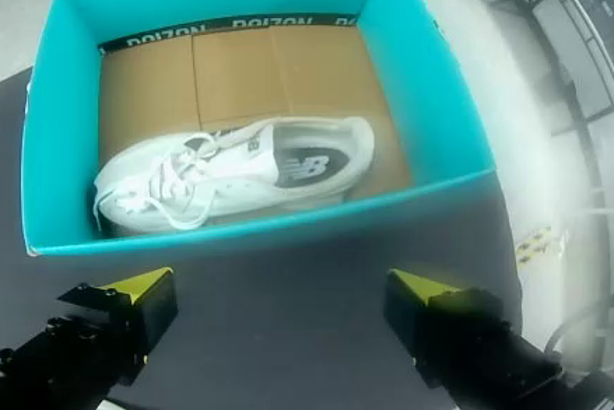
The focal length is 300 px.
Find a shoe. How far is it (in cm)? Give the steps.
Position in the image: (176, 181)
Edge pixels: (227, 131), (239, 211)
Size in the image = √((239 − 227)² + (211 − 131)²) = 81 px
Actual size ≈ 7.1 cm
Distance = focal length × actual size / size in the image = 300 × 7.1 / 81 = 26.3 cm
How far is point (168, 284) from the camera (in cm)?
9.7
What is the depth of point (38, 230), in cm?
16.9
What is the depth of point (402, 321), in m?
0.09
